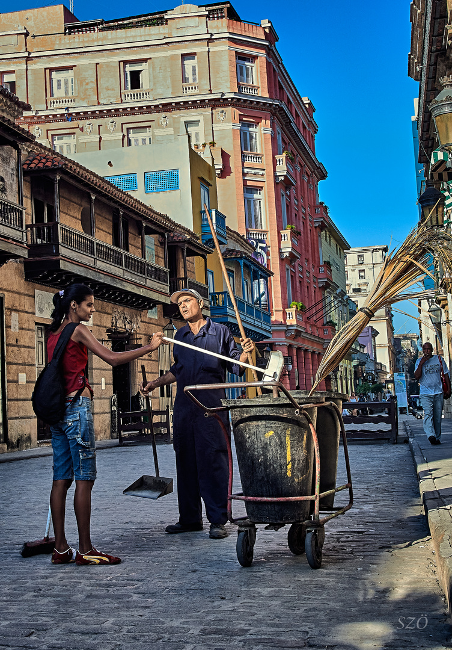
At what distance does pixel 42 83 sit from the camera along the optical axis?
123 feet

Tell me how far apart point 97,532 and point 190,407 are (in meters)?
1.34

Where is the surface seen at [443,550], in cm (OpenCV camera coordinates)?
(118, 122, 383)

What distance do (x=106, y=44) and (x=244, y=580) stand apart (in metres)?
37.3

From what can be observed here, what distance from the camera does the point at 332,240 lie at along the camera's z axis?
63.6m

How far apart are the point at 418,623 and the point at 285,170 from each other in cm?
3802

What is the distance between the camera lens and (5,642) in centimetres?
316

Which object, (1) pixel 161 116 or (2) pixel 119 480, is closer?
(2) pixel 119 480

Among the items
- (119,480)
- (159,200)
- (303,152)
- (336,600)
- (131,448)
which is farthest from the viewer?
(303,152)

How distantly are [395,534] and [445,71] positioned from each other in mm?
12220

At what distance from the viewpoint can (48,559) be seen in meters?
4.96

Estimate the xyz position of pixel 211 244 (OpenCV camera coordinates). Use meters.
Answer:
(-0.65, -3.57, 31.33)

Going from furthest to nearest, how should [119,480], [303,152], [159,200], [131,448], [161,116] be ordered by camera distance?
[303,152]
[161,116]
[159,200]
[131,448]
[119,480]

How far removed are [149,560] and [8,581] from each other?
3.05ft

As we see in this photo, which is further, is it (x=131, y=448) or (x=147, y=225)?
(x=147, y=225)

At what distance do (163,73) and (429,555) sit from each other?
36848mm

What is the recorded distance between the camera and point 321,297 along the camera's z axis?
181ft

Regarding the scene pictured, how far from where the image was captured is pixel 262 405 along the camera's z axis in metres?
4.34

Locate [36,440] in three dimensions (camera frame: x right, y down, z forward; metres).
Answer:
(-4.93, 3.01, 18.42)

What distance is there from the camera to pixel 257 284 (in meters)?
38.0

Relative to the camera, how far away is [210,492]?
5480mm

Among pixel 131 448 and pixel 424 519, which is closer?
pixel 424 519

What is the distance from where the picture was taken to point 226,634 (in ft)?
10.4
